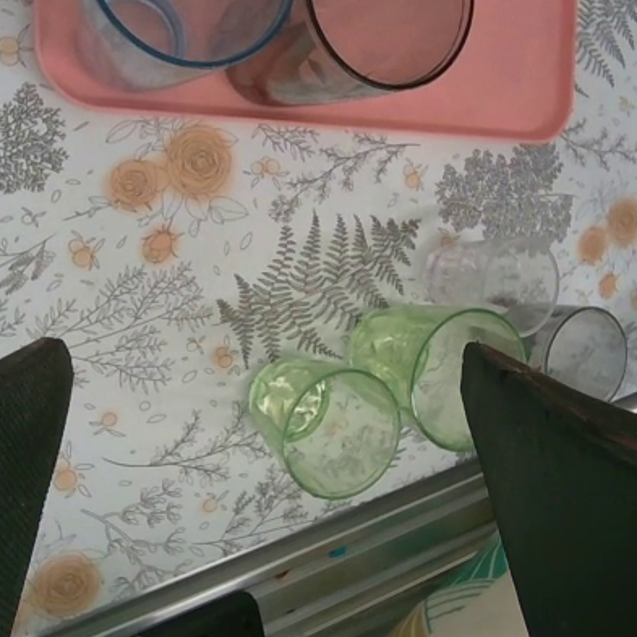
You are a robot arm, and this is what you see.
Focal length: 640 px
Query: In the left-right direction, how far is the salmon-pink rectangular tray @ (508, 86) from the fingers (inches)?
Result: 7.0 inches right, roughly.
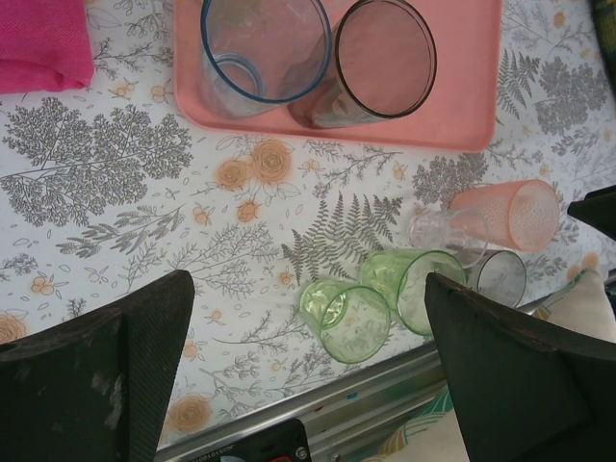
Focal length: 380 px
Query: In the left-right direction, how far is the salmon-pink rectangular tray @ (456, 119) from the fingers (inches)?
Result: 7.1 inches right, roughly.
